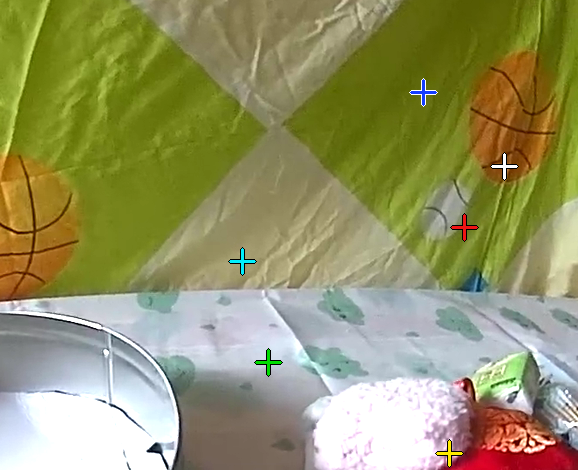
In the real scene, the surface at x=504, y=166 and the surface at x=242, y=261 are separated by 33 cm, point to point.
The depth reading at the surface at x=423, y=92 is 56 cm.
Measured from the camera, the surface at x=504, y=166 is 60 cm away.
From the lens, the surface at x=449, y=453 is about 20 cm away.
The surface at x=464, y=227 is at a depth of 61 cm.
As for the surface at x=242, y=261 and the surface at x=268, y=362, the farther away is the surface at x=242, y=261.
